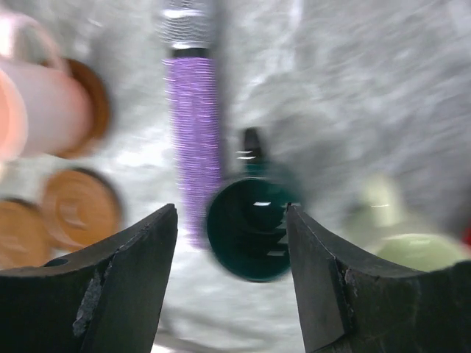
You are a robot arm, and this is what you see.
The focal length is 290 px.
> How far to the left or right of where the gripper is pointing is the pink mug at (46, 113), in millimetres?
Looks like 163 millimetres left.
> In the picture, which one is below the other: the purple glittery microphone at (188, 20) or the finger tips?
In the picture, the finger tips are below the purple glittery microphone at (188, 20).
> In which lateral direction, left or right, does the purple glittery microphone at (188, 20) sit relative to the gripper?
The purple glittery microphone at (188, 20)? left.
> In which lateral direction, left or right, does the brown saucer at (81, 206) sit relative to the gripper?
Pretty sure it's left.
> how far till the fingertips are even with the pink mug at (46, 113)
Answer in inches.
The pink mug at (46, 113) is 4.6 inches ahead.
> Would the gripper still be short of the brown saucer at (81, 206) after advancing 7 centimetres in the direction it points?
Yes.
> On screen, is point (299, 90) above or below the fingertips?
Point (299, 90) appears above the fingertips in the picture.
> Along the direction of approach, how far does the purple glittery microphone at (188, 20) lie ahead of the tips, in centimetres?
That'd be 16.3 centimetres.
